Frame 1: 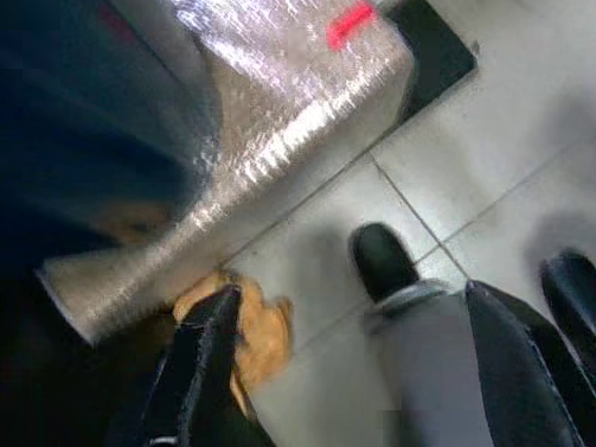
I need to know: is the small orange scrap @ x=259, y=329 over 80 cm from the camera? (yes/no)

No

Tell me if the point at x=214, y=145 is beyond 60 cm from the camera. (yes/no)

No

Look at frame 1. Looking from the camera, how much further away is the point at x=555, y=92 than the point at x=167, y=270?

18.5 cm

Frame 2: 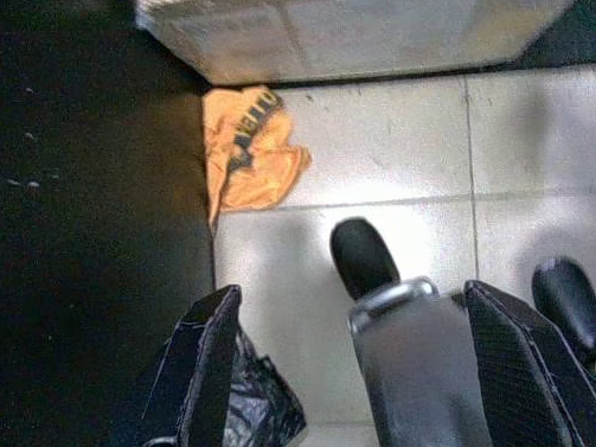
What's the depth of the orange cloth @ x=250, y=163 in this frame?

63.0 cm

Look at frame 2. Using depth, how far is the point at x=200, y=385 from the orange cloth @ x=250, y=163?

56.3 cm

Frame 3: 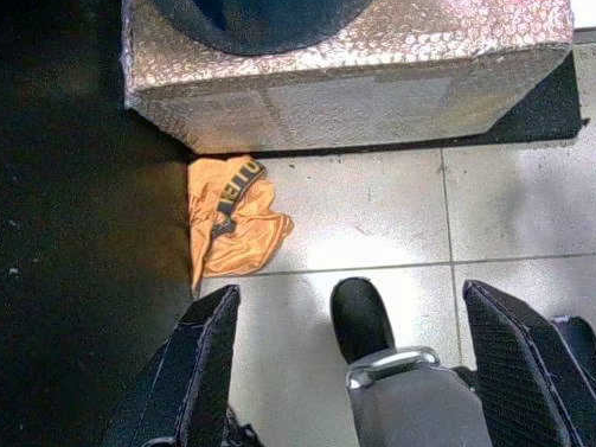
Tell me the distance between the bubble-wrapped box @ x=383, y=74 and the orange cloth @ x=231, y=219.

30.1 cm

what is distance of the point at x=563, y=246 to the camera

63.3 cm

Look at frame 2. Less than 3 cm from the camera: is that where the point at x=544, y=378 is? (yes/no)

No

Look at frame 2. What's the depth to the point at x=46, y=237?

27.3 cm

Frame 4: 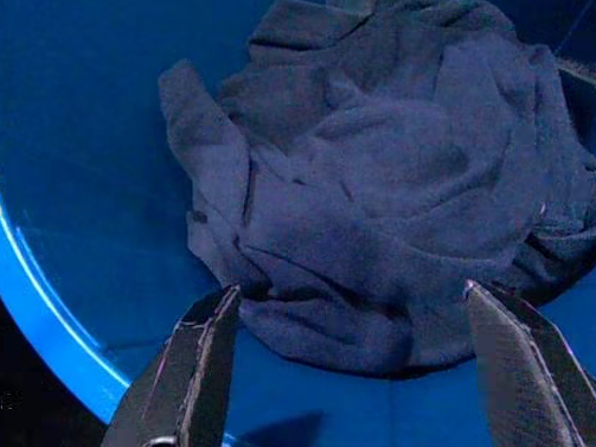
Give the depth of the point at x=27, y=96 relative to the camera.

17.6 cm

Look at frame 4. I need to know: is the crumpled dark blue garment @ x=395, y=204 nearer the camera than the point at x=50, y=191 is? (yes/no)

No

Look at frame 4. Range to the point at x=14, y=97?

17.0 cm

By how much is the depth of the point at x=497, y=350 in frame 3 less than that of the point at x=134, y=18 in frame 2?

32.2 cm

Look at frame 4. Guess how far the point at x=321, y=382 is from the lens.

20.1 cm

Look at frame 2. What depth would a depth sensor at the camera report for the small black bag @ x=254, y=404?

61.6 cm

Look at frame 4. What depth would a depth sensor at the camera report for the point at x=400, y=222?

22.1 cm

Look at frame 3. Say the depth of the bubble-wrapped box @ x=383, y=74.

41.8 cm

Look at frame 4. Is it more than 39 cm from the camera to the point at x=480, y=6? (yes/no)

No

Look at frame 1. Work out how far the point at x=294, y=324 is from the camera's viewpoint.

66.3 cm

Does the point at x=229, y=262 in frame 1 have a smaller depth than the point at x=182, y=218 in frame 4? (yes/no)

No

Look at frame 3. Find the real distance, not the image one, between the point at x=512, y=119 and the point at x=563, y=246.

18.0 cm

